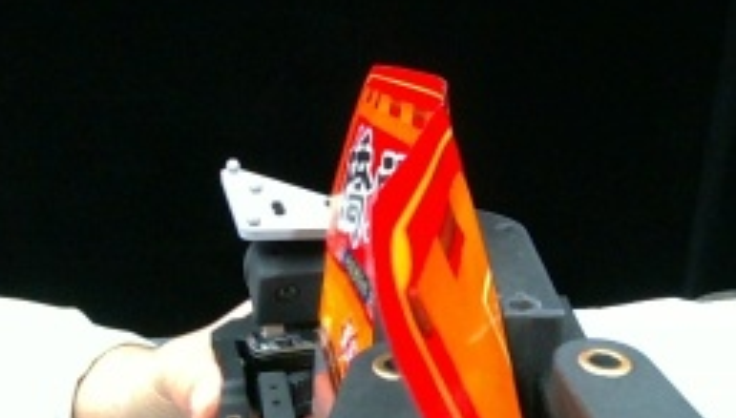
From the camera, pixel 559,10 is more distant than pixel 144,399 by 3ft.
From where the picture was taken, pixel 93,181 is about 4ft away.
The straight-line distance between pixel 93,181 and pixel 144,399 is 4ft.
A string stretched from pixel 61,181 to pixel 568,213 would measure 3ft.
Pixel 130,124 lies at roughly 4ft from the camera.
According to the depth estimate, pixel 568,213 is 4ft from the camera.
